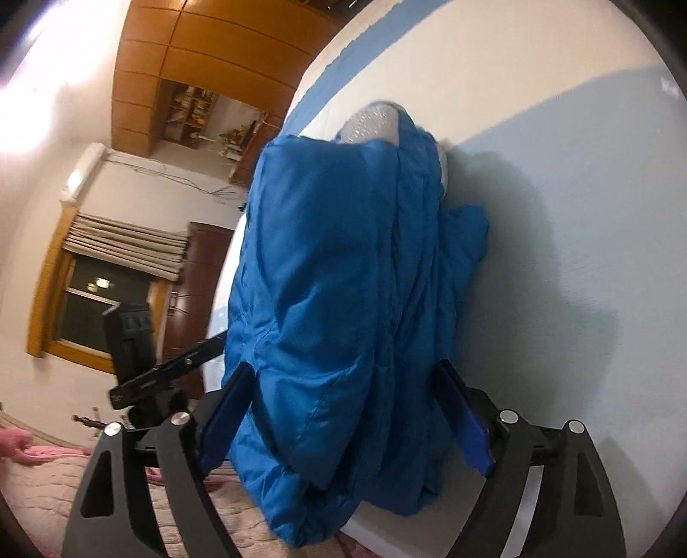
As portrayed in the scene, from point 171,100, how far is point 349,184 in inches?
125.92

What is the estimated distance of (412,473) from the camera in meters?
0.094

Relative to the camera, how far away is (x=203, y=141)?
244.8cm

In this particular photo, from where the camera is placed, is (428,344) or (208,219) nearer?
(428,344)

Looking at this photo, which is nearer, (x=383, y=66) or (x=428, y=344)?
(x=428, y=344)

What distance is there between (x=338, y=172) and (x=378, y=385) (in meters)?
0.077

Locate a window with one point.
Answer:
(99,296)

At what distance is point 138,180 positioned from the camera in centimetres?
208.2

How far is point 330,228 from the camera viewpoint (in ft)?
0.280

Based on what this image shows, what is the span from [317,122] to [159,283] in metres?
2.519

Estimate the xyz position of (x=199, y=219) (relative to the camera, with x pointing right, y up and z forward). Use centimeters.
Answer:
(-159.3, 78.5, 250.1)

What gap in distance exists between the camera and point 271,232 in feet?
0.297

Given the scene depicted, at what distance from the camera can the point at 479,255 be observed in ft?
0.380

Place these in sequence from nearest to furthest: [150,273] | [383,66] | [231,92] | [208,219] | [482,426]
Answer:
[482,426]
[383,66]
[231,92]
[150,273]
[208,219]

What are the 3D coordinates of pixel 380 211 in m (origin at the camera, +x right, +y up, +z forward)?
(0.014, 0.029, 0.094)

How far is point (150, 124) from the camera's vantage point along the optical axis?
5.700 ft

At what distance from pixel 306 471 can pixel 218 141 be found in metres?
3.368

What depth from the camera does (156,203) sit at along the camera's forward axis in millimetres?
2216
